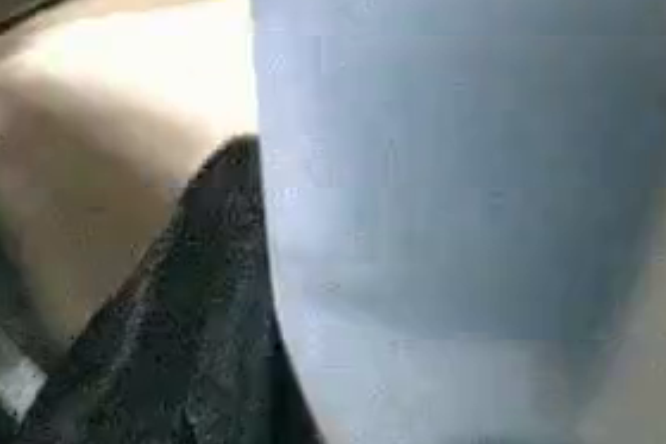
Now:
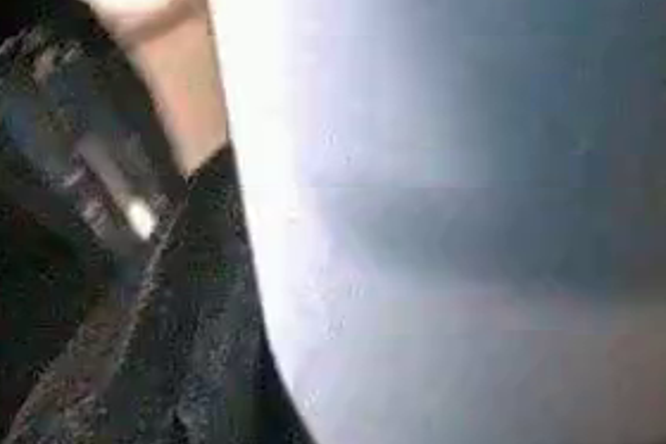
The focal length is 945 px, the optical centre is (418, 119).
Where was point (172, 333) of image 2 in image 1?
on the gripper
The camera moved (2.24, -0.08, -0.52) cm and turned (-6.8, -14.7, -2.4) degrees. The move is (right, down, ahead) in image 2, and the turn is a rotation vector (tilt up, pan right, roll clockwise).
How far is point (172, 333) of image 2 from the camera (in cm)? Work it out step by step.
Same point in image 1: it moves with the camera, so can't triangulate
Estimated depth ≈ 7.2 cm
